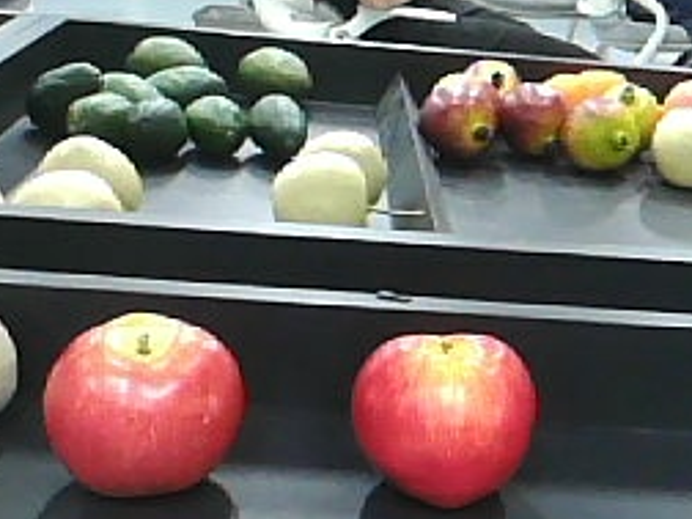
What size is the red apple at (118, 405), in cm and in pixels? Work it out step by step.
Physical size ≈ 10.0 cm
Endpoints: (45, 405), (245, 405)
Apparent size = 245 - 45 = 200 px
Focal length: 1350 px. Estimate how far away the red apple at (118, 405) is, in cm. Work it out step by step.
Depth = focal length * physical size / apparent size = 1350 * 10.0 / 200 = 67.5 cm
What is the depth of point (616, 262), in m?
0.930
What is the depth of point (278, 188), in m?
1.067
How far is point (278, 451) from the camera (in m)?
0.784
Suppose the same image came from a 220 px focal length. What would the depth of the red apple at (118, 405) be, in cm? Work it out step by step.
Depth = focal length * physical size / apparent size = 220 * 10.0 / 200 = 11.0 cm
